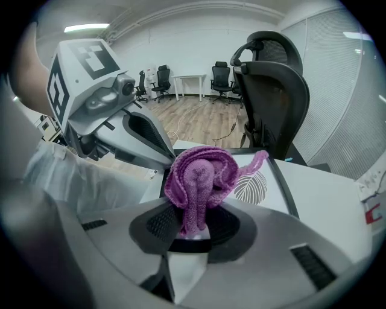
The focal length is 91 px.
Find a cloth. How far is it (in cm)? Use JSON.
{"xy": [200, 178], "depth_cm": 7.9}
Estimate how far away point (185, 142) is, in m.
0.207
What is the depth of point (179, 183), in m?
0.079
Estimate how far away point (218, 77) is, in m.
2.126
